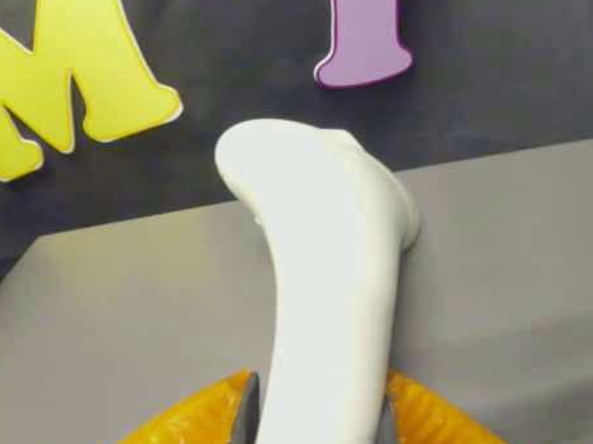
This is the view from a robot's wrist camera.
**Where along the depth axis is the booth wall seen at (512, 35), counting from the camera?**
49.2 centimeters

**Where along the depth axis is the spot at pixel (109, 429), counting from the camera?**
16.2 centimeters

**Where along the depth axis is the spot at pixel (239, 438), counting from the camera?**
10.0 centimeters

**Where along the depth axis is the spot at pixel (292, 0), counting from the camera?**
47.5 centimeters

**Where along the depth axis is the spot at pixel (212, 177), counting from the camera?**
61.0 centimeters

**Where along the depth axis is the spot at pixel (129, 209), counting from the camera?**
61.2 centimeters

